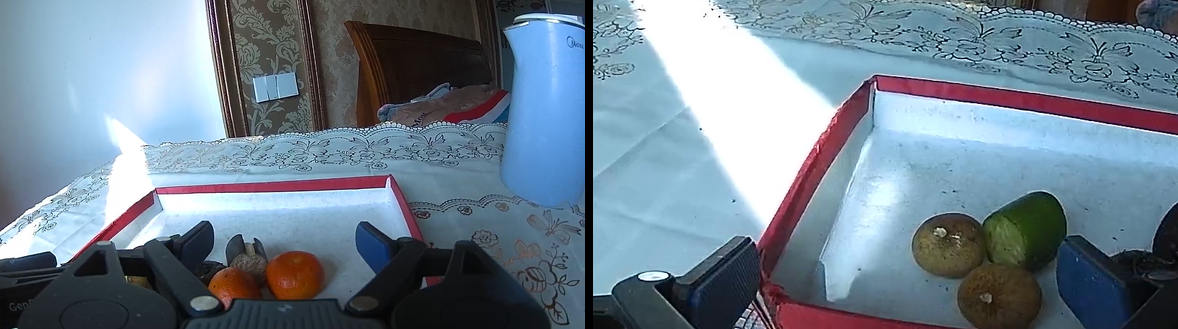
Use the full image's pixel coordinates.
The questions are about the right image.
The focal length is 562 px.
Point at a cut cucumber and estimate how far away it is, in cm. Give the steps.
Pixel: (1024, 230)
Edges: (1010, 202), (1042, 266)
Apparent size = sqrt((1042 - 1010)**2 + (266 - 202)**2) = 72 px
True size ~ 3.0 cm
Depth = focal length * true size / apparent size = 562 * 3.0 / 72 = 23.4 cm
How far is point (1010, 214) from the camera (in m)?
0.226
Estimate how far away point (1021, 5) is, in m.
1.093
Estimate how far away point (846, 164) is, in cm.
28.9
